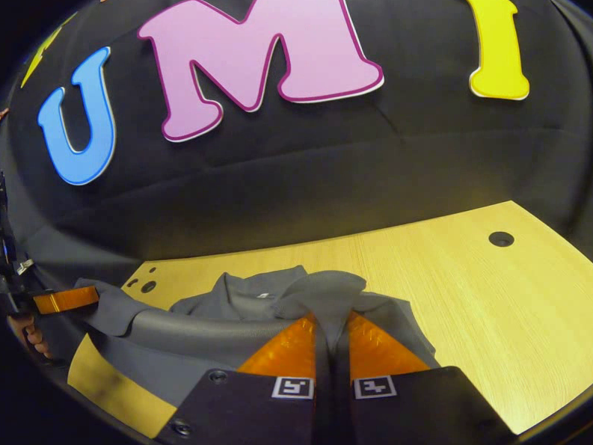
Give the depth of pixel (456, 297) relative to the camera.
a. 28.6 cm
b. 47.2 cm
a
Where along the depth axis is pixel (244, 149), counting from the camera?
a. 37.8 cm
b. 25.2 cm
a
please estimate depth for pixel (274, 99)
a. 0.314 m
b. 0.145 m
a
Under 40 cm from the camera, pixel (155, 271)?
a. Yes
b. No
b
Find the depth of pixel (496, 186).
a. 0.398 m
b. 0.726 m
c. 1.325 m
a
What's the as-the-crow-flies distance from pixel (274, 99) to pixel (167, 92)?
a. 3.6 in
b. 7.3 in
b
